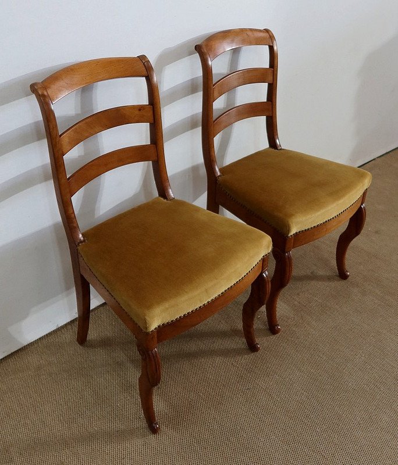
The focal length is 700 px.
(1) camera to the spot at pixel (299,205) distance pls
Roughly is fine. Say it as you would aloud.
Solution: Six feet.
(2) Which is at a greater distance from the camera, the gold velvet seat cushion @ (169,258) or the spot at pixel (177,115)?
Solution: The spot at pixel (177,115).
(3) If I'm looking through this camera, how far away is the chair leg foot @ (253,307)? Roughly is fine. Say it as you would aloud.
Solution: Six feet.
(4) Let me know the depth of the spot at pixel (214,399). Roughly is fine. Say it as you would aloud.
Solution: Six feet.
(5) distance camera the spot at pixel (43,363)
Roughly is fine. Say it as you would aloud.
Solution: Six feet.
